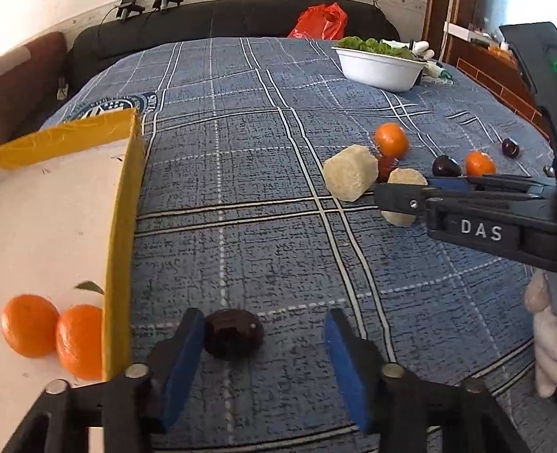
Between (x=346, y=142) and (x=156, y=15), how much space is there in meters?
1.506

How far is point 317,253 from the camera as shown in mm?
178

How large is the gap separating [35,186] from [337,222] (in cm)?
28.5

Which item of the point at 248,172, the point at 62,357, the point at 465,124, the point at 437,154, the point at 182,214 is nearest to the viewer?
the point at 62,357

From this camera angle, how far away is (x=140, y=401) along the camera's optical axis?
6.0 centimetres

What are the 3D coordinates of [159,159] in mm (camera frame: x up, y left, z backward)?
(63, 109, -244)

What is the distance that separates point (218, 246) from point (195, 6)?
1576 millimetres

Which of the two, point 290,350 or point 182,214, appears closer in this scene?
point 290,350

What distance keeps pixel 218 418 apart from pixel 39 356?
3.87 inches

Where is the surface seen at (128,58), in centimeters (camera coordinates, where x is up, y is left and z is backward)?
(38.5, 33.2, -50.1)

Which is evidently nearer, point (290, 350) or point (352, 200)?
point (290, 350)

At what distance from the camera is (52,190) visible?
20.6 centimetres

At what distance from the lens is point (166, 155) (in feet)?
0.813

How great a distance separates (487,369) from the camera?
0.116m

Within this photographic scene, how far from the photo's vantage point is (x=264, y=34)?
1.230 m

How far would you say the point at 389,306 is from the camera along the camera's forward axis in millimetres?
152

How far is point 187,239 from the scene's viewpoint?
182mm

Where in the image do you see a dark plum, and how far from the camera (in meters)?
(233,334), 0.121 meters

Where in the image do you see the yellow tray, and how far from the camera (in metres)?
[121, 225], 0.143 metres
